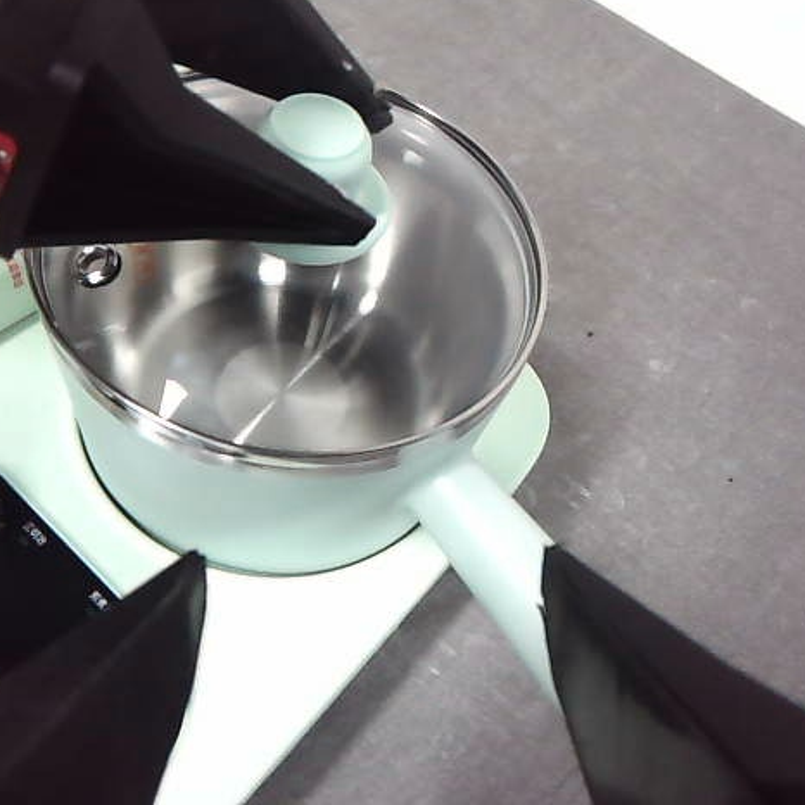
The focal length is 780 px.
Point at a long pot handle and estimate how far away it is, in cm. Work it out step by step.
Position in the image: (488, 536)
Edge pixels: (478, 599), (552, 544)
Size in pixels = √((552 − 478)² + (599 − 544)²) = 92 px
True size ≈ 2.7 cm
Distance from the camera = focal length × true size / size in pixels = 780 × 2.7 / 92 = 22.9 cm
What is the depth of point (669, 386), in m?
0.423
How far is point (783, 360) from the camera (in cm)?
44.7
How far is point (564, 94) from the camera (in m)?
0.552
